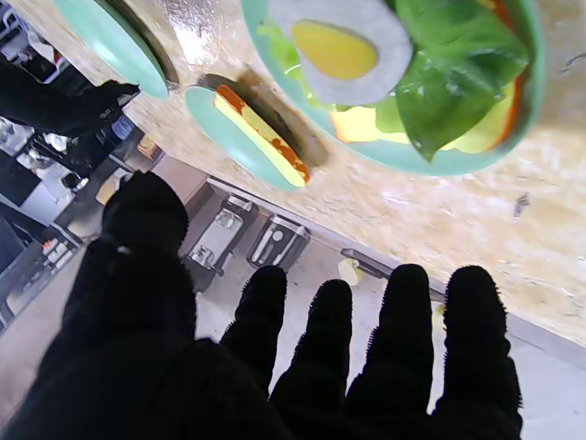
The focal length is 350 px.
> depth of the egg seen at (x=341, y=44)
0.167 meters
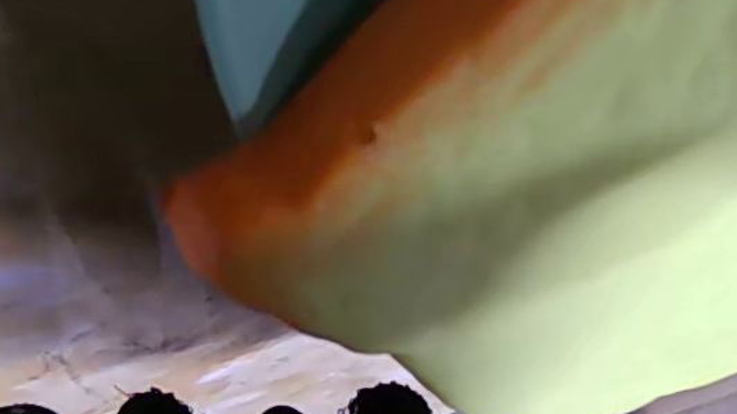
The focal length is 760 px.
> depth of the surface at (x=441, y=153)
0.076 meters
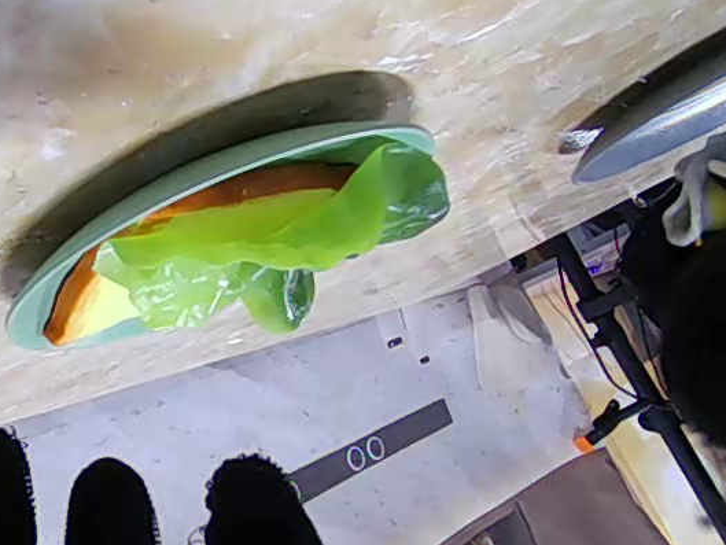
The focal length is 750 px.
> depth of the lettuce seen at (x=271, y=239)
0.270 meters
